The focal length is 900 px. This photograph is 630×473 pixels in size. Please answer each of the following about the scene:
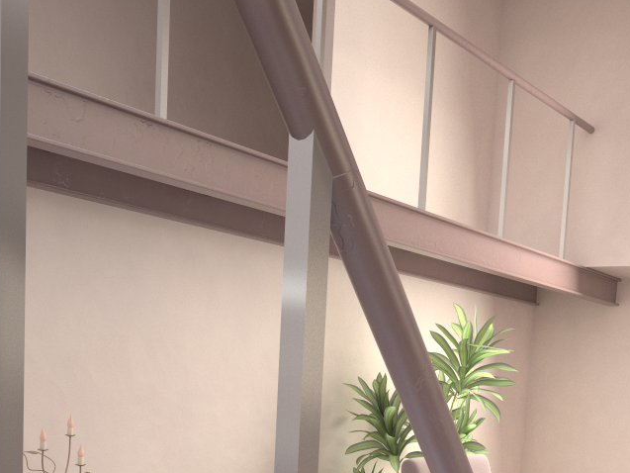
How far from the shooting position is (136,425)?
4.26m

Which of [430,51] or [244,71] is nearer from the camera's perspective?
[430,51]

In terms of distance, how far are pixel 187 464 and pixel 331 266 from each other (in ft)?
5.04

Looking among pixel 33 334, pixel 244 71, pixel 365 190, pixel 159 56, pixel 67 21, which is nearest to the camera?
pixel 365 190

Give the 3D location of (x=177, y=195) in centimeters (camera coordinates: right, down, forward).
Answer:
(-64, -17, 456)

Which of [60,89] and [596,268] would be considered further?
[596,268]

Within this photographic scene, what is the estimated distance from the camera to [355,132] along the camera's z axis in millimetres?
5815

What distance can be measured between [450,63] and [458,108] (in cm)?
29

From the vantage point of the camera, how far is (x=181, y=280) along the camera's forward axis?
14.9 ft

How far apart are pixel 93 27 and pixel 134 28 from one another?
1.10 ft

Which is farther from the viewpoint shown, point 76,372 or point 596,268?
point 596,268

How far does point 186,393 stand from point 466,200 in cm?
305

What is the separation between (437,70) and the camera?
6.54m

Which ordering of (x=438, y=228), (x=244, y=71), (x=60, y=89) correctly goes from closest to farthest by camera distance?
(x=60, y=89)
(x=438, y=228)
(x=244, y=71)

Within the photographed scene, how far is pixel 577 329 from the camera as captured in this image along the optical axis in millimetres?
7108

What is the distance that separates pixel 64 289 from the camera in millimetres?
4055

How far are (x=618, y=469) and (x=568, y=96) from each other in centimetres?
279

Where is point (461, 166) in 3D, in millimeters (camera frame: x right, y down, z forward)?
(1056, -491, 6748)

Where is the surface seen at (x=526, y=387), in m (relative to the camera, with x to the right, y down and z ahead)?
(1.74, 1.20, 7.27)

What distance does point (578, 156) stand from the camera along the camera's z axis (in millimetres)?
6637

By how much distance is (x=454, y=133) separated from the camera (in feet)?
21.9

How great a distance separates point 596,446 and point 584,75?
2.74m

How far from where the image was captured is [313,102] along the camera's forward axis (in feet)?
2.86
